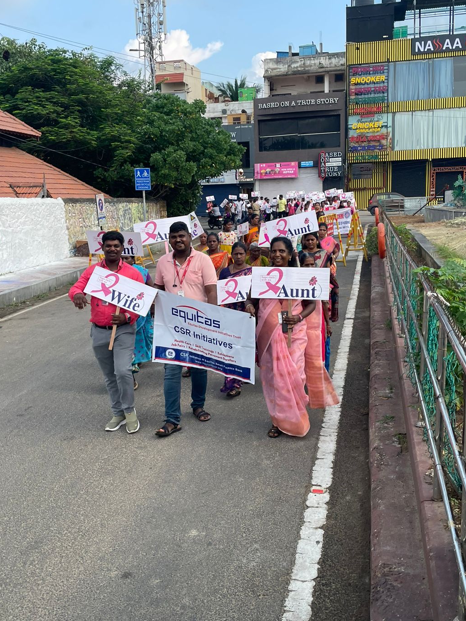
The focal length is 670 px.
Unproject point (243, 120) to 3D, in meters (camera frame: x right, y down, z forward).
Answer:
(1.09, -19.42, 69.33)

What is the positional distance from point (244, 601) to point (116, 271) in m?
3.32

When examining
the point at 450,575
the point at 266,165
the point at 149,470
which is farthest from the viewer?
the point at 266,165

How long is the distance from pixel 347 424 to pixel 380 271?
35.0ft

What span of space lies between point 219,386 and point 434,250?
8495mm

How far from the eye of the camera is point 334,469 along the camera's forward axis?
5160 mm

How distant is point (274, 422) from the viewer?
5.88m

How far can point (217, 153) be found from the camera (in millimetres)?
34698

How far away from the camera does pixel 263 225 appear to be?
1296 cm

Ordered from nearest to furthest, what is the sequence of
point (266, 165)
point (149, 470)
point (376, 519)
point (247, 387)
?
1. point (376, 519)
2. point (149, 470)
3. point (247, 387)
4. point (266, 165)

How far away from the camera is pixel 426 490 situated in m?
3.92

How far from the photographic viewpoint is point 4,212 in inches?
750

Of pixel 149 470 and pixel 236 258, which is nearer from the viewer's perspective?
pixel 149 470

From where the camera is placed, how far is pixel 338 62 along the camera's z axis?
65.8 metres

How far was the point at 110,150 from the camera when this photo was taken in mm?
32792

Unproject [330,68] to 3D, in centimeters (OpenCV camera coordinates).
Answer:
(954, -2356, 6603)

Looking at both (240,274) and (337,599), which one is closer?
(337,599)

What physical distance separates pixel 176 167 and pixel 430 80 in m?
31.8

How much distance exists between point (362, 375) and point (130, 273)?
125 inches

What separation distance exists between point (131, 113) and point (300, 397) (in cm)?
3028

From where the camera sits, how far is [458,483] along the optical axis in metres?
3.40

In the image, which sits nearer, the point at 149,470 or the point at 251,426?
the point at 149,470

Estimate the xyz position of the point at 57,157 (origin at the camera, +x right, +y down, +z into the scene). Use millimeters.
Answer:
(-8462, -7366, 32506)
